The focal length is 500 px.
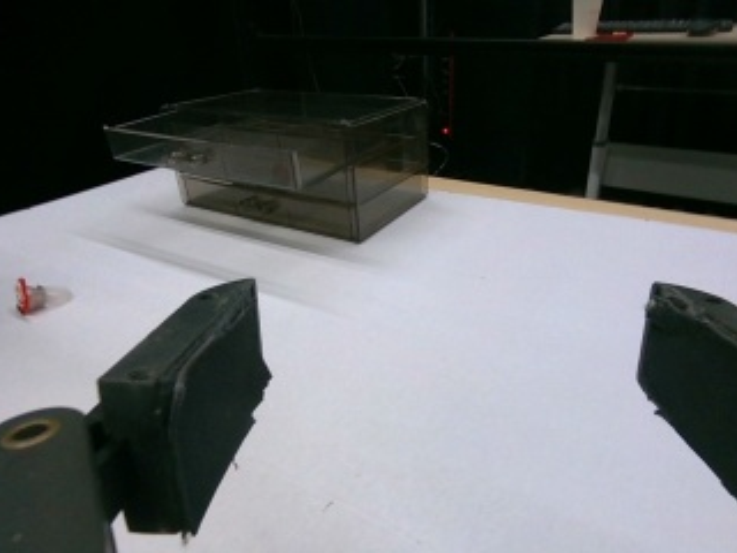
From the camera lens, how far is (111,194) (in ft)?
1.983

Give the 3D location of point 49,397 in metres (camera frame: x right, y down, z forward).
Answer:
(-0.178, 0.068, 0.293)

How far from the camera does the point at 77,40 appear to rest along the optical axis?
90.2cm

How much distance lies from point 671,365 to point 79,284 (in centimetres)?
43.2

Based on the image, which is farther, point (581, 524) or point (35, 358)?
point (35, 358)

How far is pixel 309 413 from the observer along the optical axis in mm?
264

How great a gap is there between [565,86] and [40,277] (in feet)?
5.763

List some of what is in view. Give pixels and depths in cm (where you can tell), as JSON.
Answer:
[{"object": "Santa ring", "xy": [31, 298]}, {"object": "drawer box", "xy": [277, 162], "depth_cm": 37.2}]

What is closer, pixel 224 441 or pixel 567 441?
pixel 224 441

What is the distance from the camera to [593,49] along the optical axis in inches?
36.04

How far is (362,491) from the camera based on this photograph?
219mm

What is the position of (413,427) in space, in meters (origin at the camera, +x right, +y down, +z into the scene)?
(0.023, 0.075, 0.249)

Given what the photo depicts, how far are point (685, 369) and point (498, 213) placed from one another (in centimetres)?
41.4

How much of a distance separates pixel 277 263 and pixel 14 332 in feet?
0.599

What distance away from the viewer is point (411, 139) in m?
0.471

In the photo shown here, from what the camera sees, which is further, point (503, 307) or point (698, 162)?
point (698, 162)

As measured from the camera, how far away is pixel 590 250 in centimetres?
39.9

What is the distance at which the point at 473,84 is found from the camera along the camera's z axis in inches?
69.46
